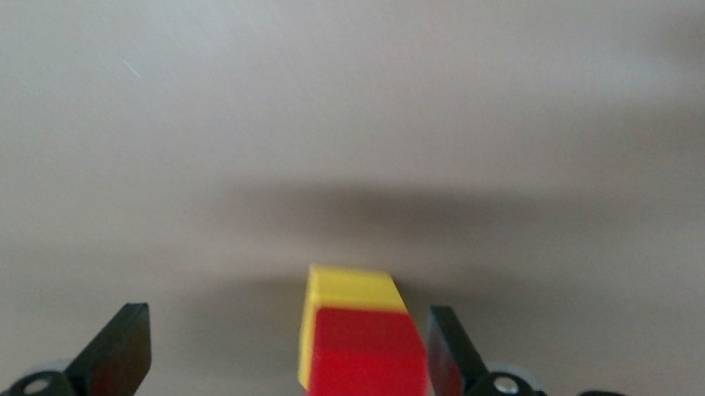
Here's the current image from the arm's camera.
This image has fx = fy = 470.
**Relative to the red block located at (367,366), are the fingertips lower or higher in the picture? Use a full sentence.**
The fingertips are higher in the picture.

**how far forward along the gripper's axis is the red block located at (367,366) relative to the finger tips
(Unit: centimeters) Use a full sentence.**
Along where the gripper points, the separation between its tips and the red block located at (367,366) is 2.1 cm.

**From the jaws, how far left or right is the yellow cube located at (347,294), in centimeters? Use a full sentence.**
Taken left-right from the claw, the yellow cube located at (347,294) is located 2.4 cm right.

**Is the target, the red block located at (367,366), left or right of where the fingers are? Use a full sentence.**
The red block located at (367,366) lies to the gripper's right.

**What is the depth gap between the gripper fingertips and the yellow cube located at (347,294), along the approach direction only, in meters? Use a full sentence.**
Looking down the gripper's axis, the fingertips are behind the yellow cube located at (347,294) by 0.079 m.

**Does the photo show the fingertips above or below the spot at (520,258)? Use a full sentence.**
The fingertips appear below the spot at (520,258) in the photo.

